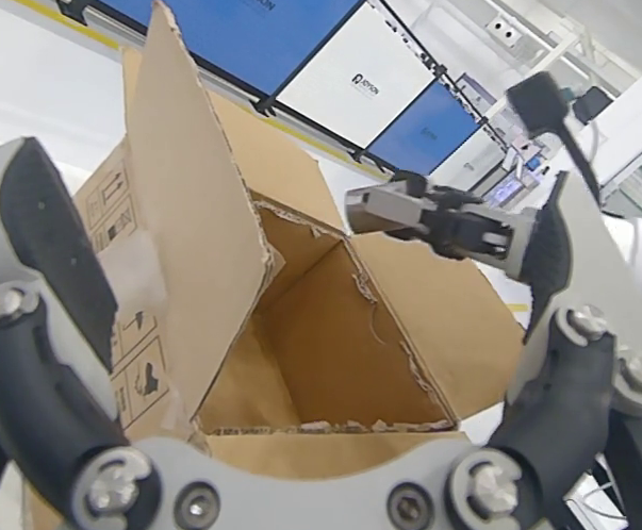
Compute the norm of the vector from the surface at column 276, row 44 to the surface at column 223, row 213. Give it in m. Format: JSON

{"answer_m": 3.13}

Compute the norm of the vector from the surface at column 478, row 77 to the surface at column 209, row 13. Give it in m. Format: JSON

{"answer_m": 4.65}

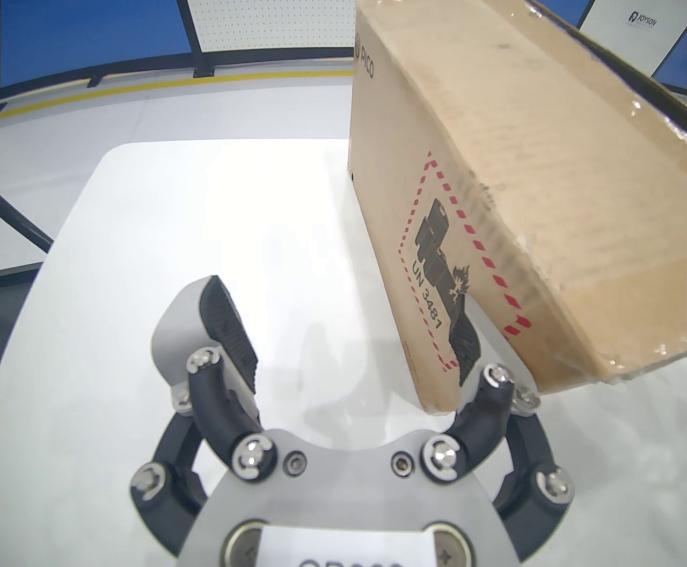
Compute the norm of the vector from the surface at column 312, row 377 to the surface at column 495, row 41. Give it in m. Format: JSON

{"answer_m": 0.26}

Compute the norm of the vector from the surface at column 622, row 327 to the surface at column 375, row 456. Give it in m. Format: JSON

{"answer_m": 0.08}

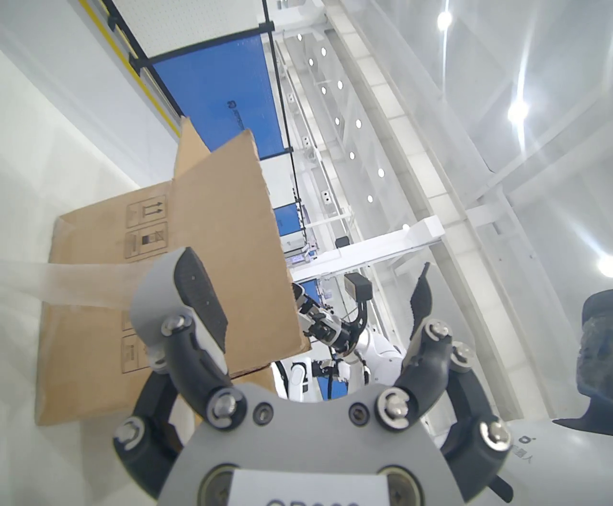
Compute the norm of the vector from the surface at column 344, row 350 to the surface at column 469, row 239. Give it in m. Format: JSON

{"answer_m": 5.47}

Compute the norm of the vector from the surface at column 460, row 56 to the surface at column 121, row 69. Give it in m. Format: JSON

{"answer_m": 5.11}

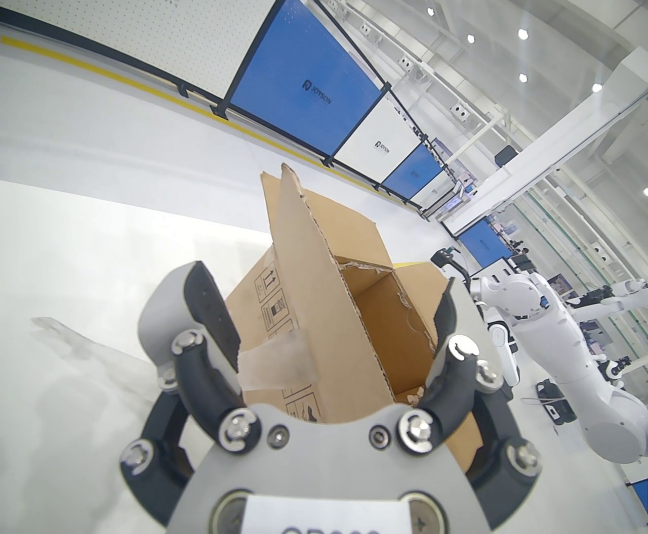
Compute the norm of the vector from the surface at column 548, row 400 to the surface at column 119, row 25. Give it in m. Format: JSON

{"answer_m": 6.02}

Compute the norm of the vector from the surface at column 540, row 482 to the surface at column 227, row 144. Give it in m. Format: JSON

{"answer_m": 4.13}

